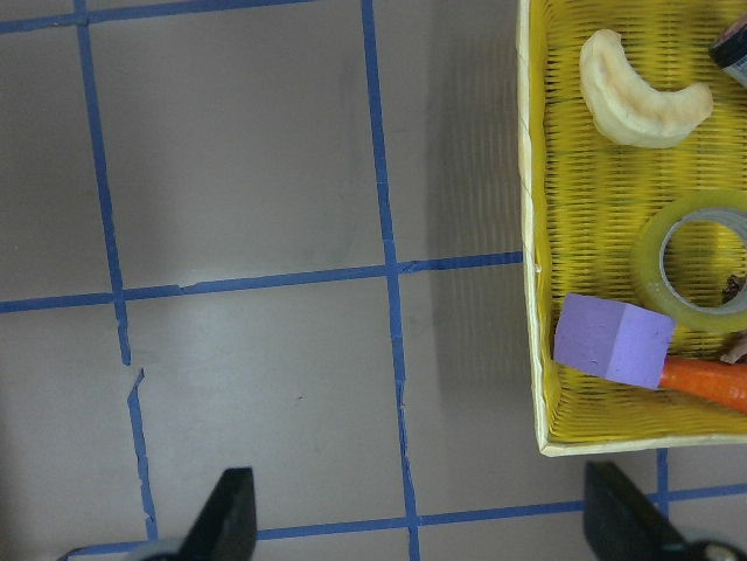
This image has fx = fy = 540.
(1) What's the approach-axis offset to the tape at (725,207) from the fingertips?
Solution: The tape at (725,207): 26.9 cm.
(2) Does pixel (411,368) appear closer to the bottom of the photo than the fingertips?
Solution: No.
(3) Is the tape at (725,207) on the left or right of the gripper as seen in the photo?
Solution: From what I can see, right.
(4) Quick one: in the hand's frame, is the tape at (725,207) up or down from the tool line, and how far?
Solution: It's 8.8 cm up in the gripper's frame.
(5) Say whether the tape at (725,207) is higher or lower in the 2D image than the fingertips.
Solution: In the 2D image, the tape at (725,207) appears higher than the fingertips.
